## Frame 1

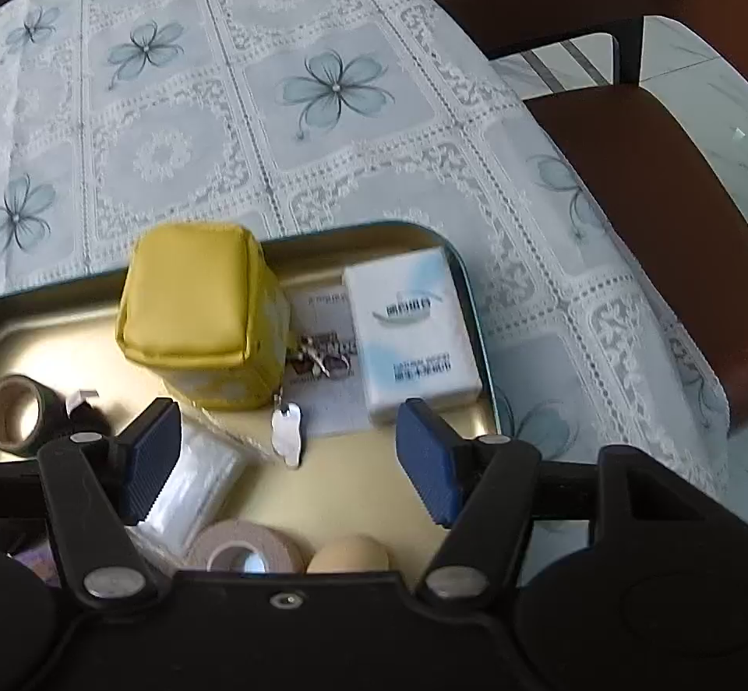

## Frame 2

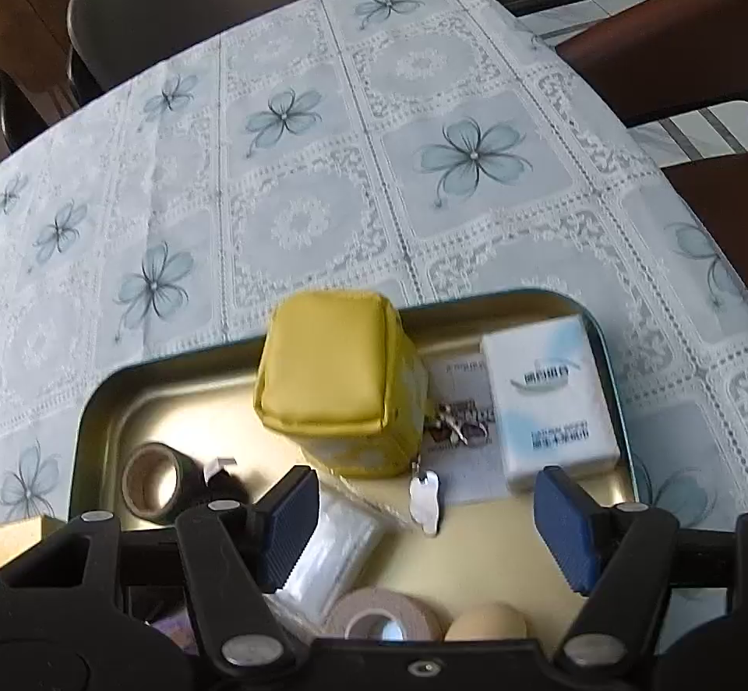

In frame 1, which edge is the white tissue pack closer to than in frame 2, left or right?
Left.
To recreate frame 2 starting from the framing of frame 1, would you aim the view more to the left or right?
Left.
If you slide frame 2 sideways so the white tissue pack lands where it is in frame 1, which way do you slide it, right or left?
Left.
